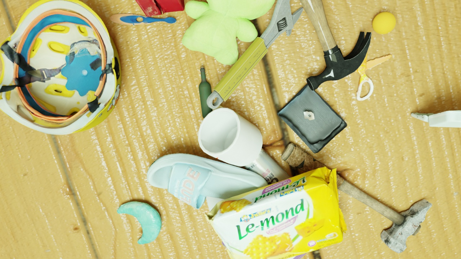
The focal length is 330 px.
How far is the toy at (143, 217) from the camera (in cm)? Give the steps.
Endpoints: (129, 201), (154, 240)
True size ≈ 10.0 cm
Apparent size = √((154 - 129)² + (240 - 201)²) = 46 px
Depth = focal length × true size / apparent size = 330 × 10.0 / 46 = 71.7 cm
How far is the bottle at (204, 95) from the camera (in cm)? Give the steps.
Endpoints: (202, 66), (208, 114)
True size ≈ 9.8 cm
Apparent size = √((208 - 202)² + (114 - 66)²) = 48 px
Depth = focal length × true size / apparent size = 330 × 9.8 / 48 = 67.4 cm
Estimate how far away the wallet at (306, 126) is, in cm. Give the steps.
Endpoints: (293, 97), (332, 139)
True size ≈ 11.4 cm
Apparent size = √((332 - 293)² + (139 - 97)²) = 57 px
Depth = focal length × true size / apparent size = 330 × 11.4 / 57 = 66.0 cm
